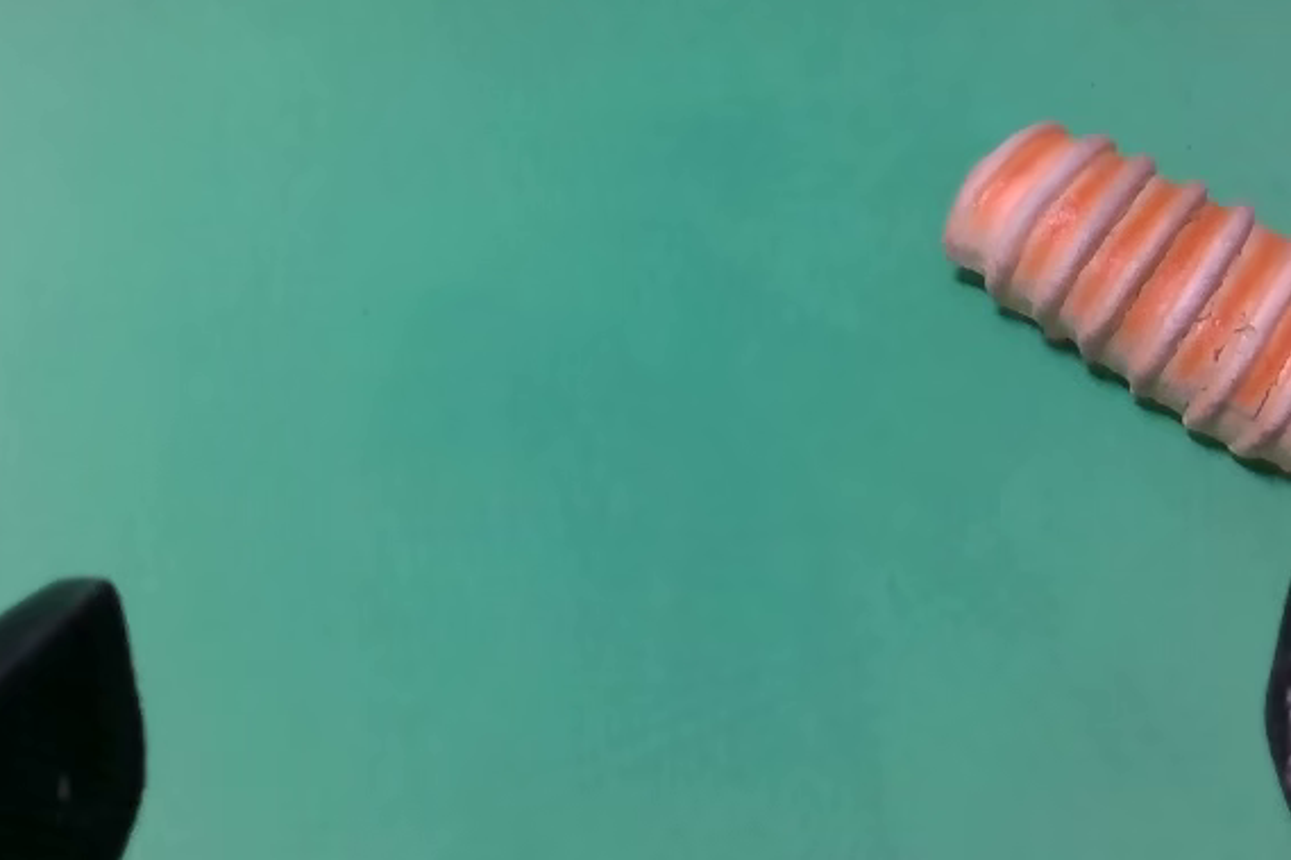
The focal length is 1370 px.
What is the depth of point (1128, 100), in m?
0.45
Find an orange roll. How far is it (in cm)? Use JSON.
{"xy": [1230, 325], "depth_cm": 36.5}
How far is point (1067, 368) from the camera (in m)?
0.40
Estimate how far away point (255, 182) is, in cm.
43.9
